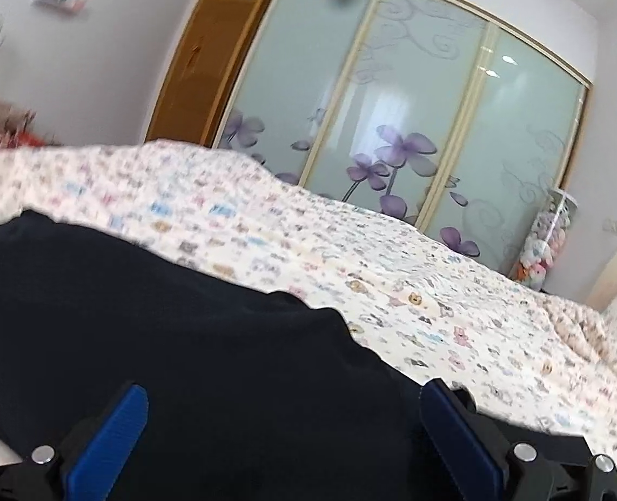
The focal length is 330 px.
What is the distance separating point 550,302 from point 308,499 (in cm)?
123.0

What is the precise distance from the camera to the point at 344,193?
7.285ft

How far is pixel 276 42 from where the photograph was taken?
2089mm

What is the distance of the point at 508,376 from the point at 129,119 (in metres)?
3.361

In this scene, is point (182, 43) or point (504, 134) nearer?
point (504, 134)

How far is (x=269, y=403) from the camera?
204 mm

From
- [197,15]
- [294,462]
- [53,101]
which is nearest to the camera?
[294,462]

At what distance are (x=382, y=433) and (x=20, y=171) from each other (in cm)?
59.7

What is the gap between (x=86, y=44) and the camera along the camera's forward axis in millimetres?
1725

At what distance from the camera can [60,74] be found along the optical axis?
1644 mm

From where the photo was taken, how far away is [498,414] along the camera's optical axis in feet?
1.000

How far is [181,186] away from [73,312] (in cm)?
50.3

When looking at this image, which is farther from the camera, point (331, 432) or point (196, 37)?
point (196, 37)

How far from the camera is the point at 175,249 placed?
15.74 inches

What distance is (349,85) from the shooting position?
206.5 cm

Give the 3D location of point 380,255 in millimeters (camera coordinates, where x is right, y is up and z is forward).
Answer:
(185, -10, 847)

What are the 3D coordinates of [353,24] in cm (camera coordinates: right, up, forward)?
(34.2, 162.2, 195.7)

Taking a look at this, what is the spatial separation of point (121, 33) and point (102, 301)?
115.78 inches

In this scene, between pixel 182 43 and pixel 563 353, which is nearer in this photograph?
pixel 563 353

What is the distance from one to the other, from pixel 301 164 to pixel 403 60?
1.050 metres

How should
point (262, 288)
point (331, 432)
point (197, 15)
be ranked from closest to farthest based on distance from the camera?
1. point (331, 432)
2. point (262, 288)
3. point (197, 15)

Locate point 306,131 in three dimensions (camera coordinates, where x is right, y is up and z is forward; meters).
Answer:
(-0.004, 0.825, 2.188)

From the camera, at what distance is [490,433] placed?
6.9 centimetres
